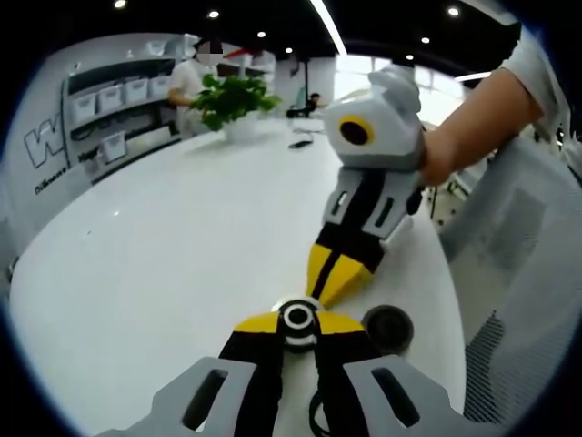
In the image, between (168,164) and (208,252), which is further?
(168,164)

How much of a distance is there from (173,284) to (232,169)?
33.3 centimetres

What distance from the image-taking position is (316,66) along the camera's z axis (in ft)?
11.127

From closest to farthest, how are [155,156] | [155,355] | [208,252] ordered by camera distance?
[155,355]
[208,252]
[155,156]

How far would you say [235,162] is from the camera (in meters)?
0.484

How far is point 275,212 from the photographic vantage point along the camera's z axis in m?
0.267

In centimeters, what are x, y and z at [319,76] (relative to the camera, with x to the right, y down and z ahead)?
(56.6, -343.6, 351.4)

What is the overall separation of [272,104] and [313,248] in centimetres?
67.8

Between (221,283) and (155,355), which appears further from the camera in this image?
(221,283)

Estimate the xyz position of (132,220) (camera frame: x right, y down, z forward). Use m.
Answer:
(-0.296, -0.007, 0.259)

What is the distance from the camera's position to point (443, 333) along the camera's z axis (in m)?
0.110

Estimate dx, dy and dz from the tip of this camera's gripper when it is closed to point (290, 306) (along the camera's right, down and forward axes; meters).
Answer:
(-0.007, 0.000, 0.015)

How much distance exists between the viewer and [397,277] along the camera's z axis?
168 mm

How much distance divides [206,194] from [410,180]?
321 mm

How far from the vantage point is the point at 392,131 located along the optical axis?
113 mm

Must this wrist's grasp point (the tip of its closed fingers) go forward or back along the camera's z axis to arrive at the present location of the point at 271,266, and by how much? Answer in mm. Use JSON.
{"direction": "forward", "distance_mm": 71}

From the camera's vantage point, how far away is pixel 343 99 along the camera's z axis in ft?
0.411

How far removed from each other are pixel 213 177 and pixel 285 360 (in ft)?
1.280

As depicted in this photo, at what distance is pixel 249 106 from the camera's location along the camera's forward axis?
0.608 m

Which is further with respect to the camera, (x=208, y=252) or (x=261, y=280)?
(x=208, y=252)

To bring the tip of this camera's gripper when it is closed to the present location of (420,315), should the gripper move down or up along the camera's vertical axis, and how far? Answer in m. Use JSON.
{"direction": "down", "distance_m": 0.021}

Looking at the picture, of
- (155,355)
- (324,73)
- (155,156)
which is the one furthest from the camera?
(324,73)

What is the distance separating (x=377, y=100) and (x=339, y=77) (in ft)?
15.901

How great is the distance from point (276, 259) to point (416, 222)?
0.206 m

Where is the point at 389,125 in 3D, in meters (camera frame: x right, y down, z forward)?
(0.066, -0.069, 0.110)

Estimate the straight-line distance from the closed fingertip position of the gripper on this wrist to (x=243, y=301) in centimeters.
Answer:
6.0

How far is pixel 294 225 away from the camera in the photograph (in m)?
0.242
